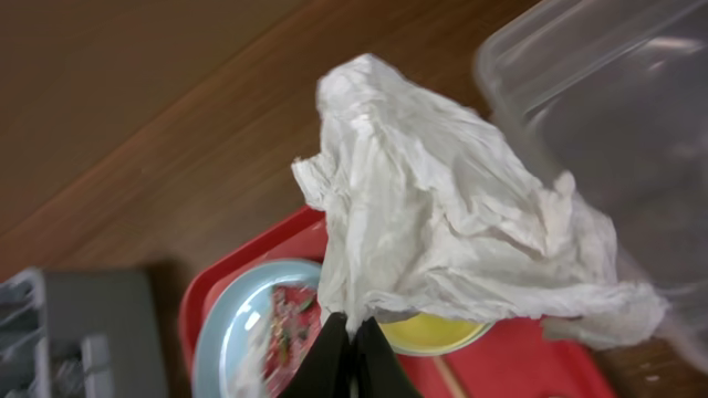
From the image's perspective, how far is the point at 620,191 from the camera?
24.2 cm

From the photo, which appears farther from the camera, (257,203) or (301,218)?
(257,203)

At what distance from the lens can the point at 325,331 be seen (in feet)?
0.263

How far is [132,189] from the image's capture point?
0.436 m

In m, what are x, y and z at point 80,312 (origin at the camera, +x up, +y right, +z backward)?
(-0.102, -0.242, -0.318)

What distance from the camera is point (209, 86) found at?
422 millimetres

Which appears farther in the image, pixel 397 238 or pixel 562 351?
pixel 562 351

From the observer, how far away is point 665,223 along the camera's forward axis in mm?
228

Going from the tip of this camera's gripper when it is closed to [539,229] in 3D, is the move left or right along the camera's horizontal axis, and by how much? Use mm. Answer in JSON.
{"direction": "right", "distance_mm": 58}

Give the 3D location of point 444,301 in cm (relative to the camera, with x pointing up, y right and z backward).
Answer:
(-3.1, 2.9, -10.9)

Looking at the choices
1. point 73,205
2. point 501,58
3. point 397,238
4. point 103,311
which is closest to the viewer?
point 397,238

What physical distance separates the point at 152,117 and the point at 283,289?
30.7cm

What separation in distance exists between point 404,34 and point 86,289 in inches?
14.89

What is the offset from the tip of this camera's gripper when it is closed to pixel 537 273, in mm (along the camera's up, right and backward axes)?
(12, 57, -14)

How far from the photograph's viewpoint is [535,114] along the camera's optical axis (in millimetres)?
270

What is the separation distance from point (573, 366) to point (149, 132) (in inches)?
19.29

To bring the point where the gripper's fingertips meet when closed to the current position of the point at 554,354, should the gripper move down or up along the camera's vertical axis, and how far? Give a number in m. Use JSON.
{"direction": "down", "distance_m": 0.068}

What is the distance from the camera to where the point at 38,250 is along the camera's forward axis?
0.483m

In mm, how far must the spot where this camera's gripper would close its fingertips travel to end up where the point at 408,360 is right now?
200

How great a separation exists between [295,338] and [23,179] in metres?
0.441

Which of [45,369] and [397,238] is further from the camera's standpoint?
[45,369]

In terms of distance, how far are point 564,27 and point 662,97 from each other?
0.100m

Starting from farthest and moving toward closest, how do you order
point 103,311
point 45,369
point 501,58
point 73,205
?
1. point 73,205
2. point 103,311
3. point 45,369
4. point 501,58

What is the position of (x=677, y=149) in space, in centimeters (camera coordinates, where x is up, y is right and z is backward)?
(3.2, 21.5, -23.4)

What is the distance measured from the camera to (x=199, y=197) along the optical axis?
1.282 feet

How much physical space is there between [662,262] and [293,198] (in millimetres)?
280

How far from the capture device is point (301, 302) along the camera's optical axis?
28.0 centimetres
